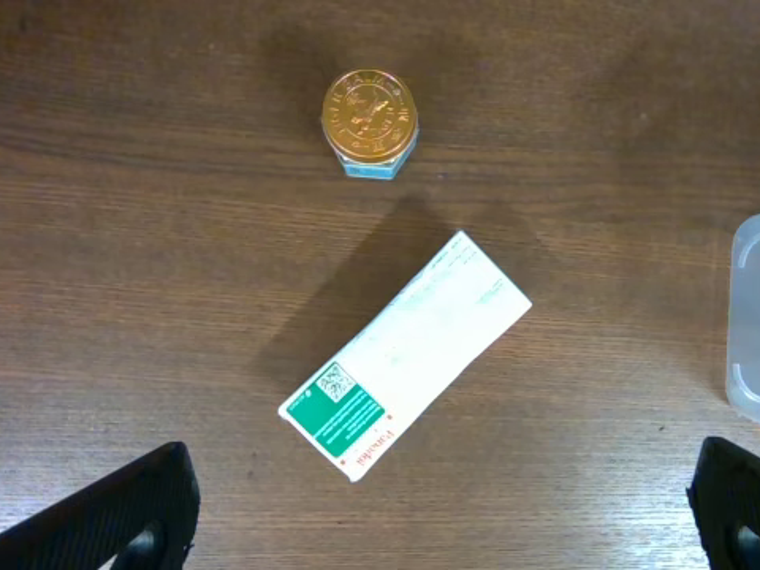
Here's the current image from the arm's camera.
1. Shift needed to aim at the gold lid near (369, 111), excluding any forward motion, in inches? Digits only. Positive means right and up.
(-1.3, 1.7)
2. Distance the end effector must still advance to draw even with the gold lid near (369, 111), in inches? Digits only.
6.2
